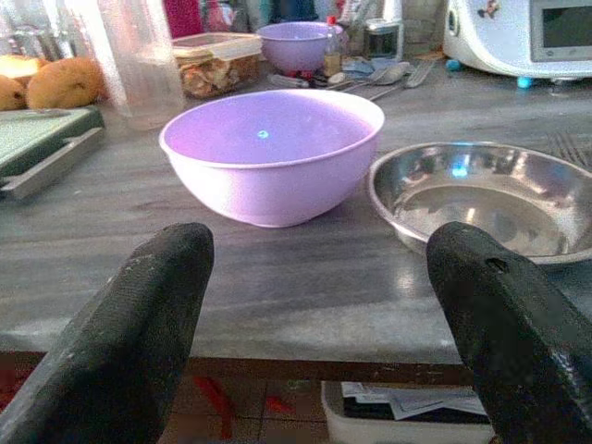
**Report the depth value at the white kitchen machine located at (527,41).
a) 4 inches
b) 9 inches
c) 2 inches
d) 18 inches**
d)

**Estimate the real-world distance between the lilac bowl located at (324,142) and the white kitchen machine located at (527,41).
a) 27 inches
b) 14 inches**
b)

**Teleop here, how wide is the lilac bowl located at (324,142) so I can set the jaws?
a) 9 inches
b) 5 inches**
b)

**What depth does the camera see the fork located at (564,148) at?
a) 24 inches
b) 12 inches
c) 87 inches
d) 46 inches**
b)

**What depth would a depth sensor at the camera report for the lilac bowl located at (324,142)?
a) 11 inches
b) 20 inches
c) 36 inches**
a)

